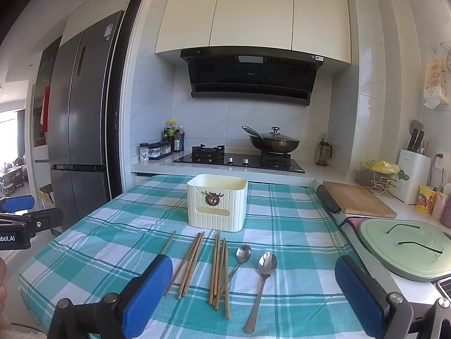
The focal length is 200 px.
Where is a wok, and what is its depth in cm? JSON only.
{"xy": [274, 142], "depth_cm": 106.8}
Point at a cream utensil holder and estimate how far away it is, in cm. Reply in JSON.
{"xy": [216, 198], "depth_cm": 50.1}
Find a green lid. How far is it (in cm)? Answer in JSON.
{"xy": [412, 261], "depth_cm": 30.1}
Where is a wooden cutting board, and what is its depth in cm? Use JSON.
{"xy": [353, 198], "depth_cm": 63.8}
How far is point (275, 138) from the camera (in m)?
1.062
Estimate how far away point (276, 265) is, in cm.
39.9
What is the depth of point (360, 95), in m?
0.856
